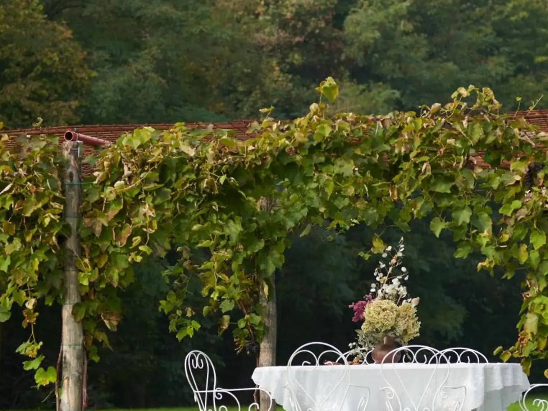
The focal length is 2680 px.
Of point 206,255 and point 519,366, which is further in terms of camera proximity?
point 206,255

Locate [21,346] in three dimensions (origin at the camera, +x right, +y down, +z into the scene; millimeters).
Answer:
(-1638, 917, 17379)

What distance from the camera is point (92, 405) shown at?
44398 millimetres

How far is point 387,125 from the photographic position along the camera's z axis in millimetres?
16501

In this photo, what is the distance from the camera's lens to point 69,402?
17045 millimetres

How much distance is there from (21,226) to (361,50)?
120ft

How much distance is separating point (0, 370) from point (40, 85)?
18.3ft

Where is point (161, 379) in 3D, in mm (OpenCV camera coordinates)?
(-2052, 3174, 48737)

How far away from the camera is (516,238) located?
53.3 ft

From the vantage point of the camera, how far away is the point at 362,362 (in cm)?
2070

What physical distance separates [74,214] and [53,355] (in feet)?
94.5

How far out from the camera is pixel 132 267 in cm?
1803

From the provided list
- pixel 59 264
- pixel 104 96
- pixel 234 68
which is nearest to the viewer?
pixel 59 264

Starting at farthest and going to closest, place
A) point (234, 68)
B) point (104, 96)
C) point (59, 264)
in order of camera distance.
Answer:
point (234, 68), point (104, 96), point (59, 264)

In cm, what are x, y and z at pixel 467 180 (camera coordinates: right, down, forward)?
(118, -15, 1629)

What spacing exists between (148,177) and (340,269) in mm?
33158

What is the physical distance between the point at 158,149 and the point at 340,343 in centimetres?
3952

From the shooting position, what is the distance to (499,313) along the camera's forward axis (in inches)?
2359

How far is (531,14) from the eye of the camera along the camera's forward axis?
62.3 metres

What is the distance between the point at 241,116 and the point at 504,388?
108 ft

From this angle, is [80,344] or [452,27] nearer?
[80,344]

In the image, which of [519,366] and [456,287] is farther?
[456,287]

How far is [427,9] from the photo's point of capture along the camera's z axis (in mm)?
58021
